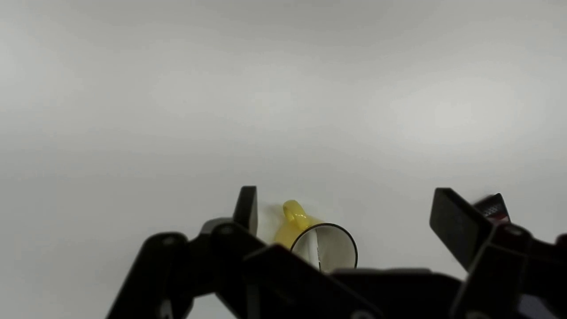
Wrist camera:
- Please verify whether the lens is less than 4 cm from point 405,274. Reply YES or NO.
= NO
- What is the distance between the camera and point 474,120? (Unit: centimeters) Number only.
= 57.2
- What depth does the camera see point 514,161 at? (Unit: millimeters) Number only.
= 603
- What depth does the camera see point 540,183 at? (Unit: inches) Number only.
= 24.6
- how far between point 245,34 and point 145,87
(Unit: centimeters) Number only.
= 15.1
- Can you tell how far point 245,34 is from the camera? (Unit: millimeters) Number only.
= 449
